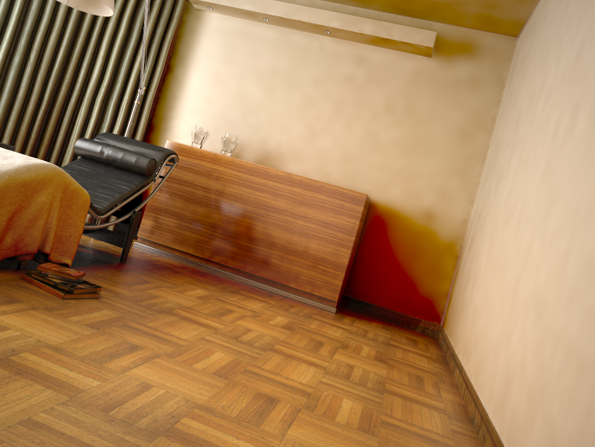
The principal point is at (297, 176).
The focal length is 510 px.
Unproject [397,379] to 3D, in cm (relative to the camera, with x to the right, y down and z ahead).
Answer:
(47, 95, 240)

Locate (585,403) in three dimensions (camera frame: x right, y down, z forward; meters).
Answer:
(0.63, 0.49, 1.12)

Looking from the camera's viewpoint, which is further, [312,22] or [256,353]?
[312,22]

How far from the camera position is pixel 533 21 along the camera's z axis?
3.53 m

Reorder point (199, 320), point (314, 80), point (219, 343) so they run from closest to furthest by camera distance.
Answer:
1. point (219, 343)
2. point (199, 320)
3. point (314, 80)

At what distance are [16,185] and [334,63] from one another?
113 inches

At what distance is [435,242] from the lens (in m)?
4.07

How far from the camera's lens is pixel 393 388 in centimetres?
224

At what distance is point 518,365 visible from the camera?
169cm

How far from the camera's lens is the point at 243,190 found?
13.0ft

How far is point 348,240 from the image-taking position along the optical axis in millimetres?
3767

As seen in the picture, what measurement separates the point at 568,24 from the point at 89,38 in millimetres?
3542

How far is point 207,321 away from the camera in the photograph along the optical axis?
2448mm

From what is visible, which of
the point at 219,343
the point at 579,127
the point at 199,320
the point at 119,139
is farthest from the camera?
the point at 119,139

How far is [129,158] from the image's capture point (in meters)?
3.35

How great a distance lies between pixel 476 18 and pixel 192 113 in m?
2.51

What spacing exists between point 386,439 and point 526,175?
136cm

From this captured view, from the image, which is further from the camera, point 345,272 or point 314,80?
point 314,80

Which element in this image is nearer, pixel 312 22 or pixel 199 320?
pixel 199 320

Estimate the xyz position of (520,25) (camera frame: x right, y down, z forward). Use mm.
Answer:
(1713, -1158, 3935)

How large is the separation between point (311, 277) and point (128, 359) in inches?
87.2

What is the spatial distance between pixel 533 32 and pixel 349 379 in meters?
2.59

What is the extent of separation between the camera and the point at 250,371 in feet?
6.26
